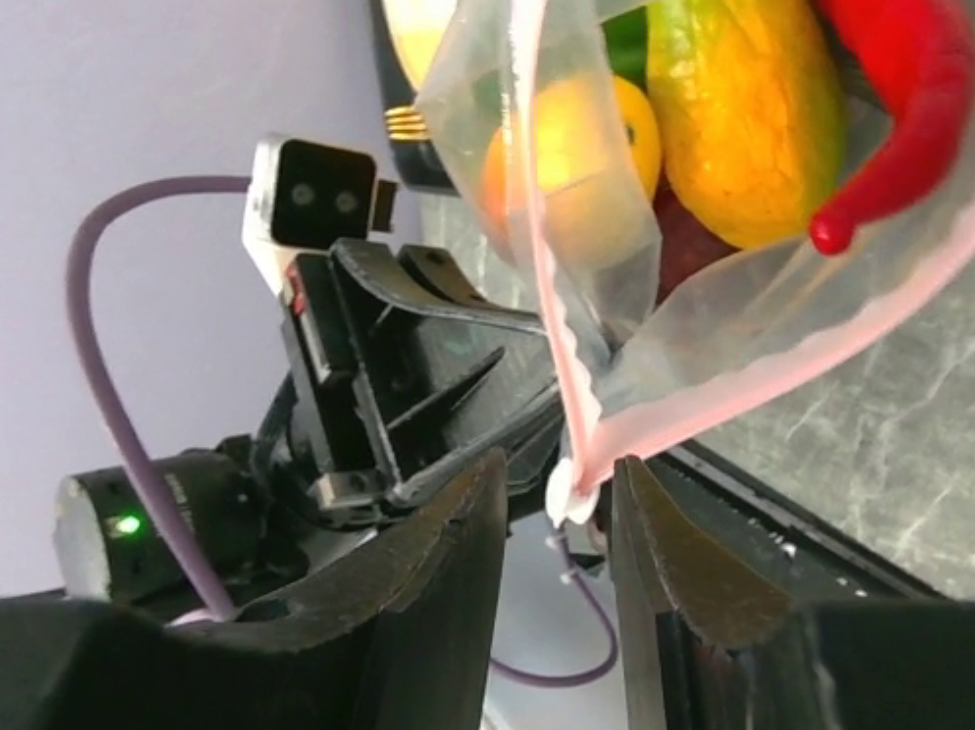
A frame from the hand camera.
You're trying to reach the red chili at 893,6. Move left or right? right
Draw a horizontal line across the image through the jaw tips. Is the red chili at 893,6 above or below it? Above.
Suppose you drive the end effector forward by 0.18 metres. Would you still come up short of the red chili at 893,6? No.
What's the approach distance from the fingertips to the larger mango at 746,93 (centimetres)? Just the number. 12.8
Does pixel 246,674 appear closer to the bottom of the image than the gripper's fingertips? Yes.
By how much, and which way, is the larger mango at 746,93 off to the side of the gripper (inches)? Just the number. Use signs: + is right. 2.1
